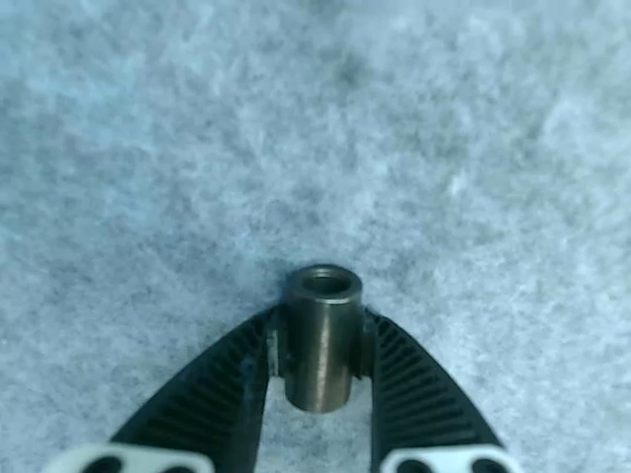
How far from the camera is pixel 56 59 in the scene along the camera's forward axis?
9.2 centimetres

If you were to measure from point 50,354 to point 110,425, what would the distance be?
3.0 centimetres

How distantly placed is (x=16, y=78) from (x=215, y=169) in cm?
4.5

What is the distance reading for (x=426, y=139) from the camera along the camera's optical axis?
0.318ft

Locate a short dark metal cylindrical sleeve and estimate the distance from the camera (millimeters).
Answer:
(321, 346), 105 millimeters

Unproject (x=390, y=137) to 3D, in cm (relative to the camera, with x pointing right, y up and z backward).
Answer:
(1.4, 2.2, -9.7)

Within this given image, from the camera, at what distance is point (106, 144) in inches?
3.90

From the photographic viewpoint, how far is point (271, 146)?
0.098 m

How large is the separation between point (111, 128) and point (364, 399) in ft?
0.316

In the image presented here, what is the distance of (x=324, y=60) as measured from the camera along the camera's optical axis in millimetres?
91

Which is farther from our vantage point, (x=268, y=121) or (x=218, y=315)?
(x=218, y=315)

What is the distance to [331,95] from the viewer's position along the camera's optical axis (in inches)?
3.68

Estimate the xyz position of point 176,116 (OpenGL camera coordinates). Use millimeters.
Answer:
(-32, 26, -96)

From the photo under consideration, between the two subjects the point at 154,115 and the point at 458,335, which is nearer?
the point at 154,115

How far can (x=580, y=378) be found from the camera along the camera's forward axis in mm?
124

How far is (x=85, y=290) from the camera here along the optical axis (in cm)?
11.5

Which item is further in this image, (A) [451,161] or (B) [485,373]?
(B) [485,373]

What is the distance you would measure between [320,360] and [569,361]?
69mm
